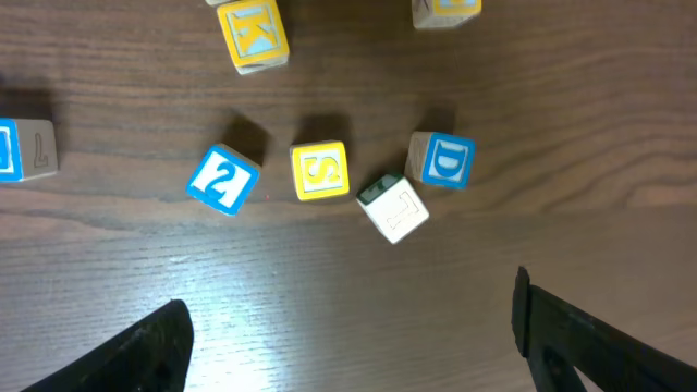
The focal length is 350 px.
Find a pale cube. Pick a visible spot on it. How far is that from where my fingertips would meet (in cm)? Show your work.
Where the fingertips would meet: pixel (344, 324), depth: about 9.5 cm
Pale cube: pixel (394, 209), depth: about 21.2 cm
Ahead = object depth - fingertip depth = 21.2 - 9.5 = 11.7 cm
Right of the fingertips: about 3.0 cm
Down from the fingertips: about -2.6 cm
Distance = sqrt(ahead^2 + right^2 + down^2) = sqrt(11.7^2 + 3.0^2 + (-2.6)^2) = 12.4 cm
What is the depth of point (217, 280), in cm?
22.9
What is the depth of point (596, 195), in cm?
27.7
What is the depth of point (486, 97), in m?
0.244
